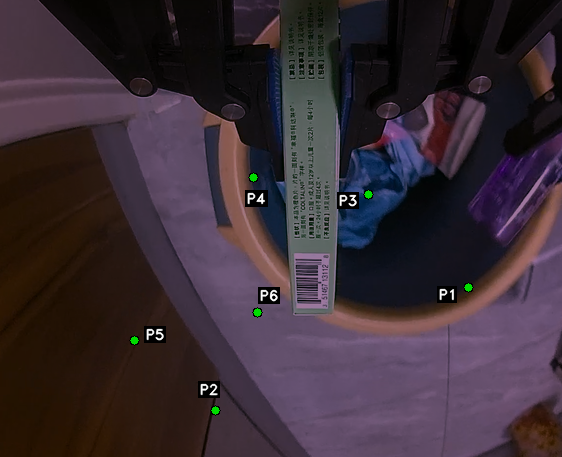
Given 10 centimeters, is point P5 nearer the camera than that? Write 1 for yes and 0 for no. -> 0
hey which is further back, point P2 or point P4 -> point P2
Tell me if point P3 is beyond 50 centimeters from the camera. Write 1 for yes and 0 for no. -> 0
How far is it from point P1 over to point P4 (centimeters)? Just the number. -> 19.1
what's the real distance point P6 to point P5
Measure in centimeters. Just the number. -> 27.0
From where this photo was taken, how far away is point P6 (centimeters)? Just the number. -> 54.6
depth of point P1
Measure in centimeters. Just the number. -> 21.2
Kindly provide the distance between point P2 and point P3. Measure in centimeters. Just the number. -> 40.1
